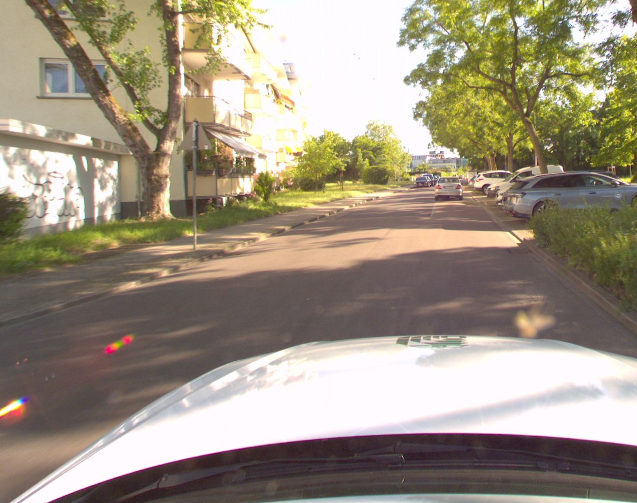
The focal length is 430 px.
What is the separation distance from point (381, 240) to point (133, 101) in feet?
31.2

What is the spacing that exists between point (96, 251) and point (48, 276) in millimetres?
2654

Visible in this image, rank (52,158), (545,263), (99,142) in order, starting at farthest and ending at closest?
(99,142)
(52,158)
(545,263)

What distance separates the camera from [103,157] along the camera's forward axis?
1617 centimetres

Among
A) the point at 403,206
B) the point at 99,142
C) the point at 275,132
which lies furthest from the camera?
the point at 275,132

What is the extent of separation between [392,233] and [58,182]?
30.4ft

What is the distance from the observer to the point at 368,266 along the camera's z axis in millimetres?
7621

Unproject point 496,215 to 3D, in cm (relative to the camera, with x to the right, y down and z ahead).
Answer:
(694, -125, 1571)

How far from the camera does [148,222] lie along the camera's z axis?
49.4 ft

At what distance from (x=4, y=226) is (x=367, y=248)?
23.1 ft

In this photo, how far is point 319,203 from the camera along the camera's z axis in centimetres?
2595

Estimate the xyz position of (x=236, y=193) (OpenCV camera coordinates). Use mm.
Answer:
(-3285, -2542, 19703)

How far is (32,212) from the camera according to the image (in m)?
11.0

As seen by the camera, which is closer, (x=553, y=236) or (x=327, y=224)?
(x=553, y=236)

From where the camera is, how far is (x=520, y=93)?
2060 cm

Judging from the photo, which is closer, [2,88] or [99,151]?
[99,151]

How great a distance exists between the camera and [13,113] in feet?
56.1

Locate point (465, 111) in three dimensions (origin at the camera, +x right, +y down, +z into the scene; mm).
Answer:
(10715, -9994, 28986)

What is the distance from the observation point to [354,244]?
1055cm

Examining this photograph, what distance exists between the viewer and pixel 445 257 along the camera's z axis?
318 inches

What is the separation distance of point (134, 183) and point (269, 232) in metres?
6.36

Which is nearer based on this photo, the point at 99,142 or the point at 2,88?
the point at 99,142

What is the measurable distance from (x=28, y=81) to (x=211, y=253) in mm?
11260
